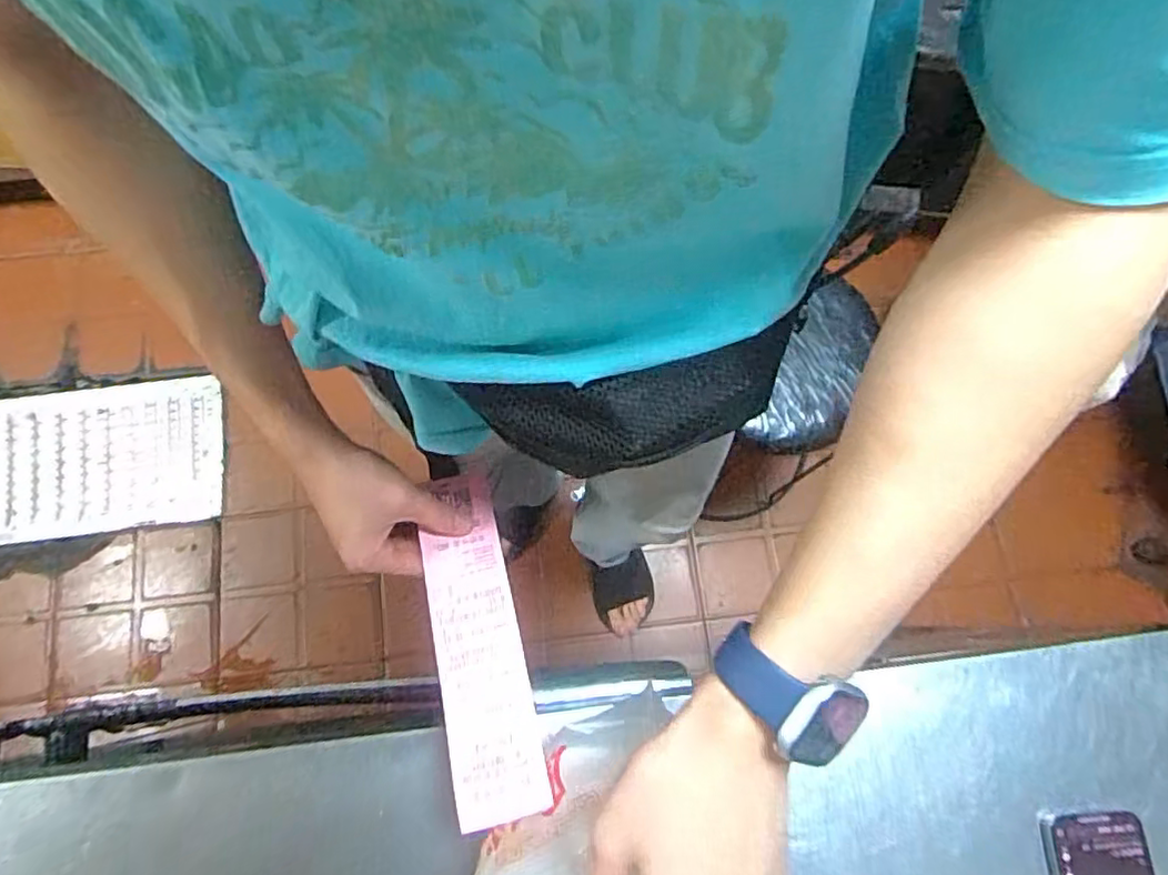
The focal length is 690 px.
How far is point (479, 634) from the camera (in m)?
0.46
